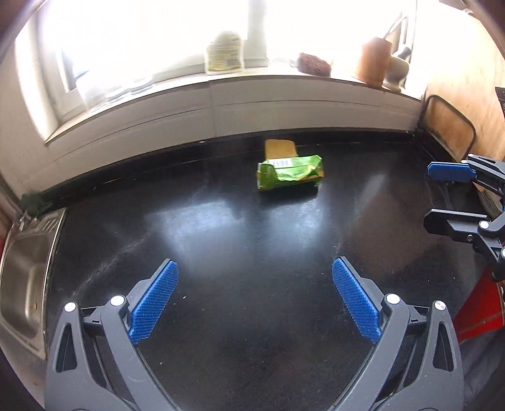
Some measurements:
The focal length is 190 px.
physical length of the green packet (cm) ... 12.1
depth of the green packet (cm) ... 32.5
